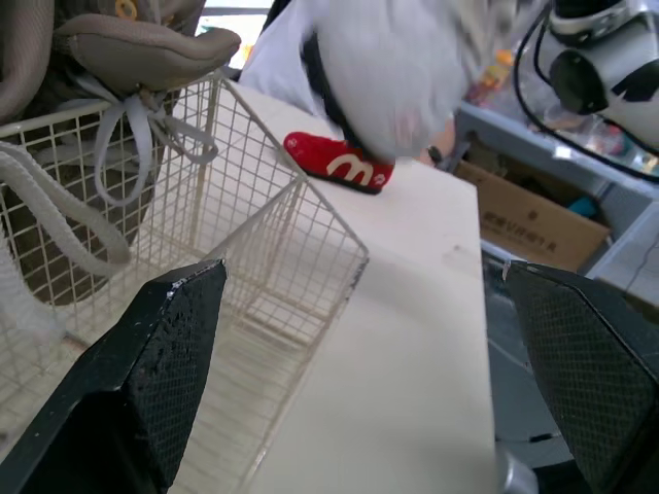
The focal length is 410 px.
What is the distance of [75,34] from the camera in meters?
0.143

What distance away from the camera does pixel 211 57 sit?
0.590 feet

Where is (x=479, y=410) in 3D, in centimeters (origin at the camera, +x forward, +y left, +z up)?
(35.1, -12.7, -14.5)

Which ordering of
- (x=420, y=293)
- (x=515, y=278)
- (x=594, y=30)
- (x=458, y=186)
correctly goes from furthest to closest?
(x=458, y=186) → (x=420, y=293) → (x=594, y=30) → (x=515, y=278)

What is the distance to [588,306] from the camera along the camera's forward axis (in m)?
0.070

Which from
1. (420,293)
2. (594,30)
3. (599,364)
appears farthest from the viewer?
(420,293)

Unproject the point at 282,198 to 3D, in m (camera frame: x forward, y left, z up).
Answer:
(0.274, 0.034, 0.031)

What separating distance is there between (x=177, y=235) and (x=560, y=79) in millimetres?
351

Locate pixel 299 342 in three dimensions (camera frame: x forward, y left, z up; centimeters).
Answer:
(34.3, 2.9, -8.3)

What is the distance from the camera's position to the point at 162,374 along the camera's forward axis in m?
0.065

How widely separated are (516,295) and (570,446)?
0.109 feet

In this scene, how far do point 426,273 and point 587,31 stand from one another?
281 millimetres

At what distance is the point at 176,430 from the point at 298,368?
262 millimetres

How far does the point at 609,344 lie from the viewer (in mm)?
65

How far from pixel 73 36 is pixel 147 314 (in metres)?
0.131

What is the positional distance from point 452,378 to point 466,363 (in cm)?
3.0

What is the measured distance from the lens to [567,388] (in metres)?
0.075

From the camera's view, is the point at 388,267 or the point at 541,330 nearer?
the point at 541,330

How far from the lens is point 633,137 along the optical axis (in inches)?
12.67

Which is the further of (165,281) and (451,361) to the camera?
(451,361)

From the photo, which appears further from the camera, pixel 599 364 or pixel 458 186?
pixel 458 186

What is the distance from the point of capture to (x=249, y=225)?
9.54 inches

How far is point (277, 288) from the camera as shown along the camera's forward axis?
1.256 feet
